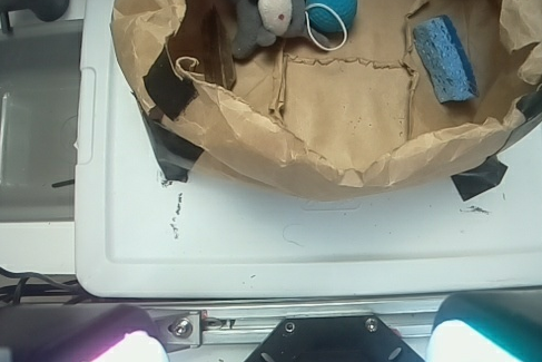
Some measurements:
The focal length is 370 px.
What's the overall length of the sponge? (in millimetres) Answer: It measures roughly 67 mm.
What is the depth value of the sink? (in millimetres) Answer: Approximately 350 mm.
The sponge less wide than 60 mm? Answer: yep
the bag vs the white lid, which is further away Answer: That's the white lid.
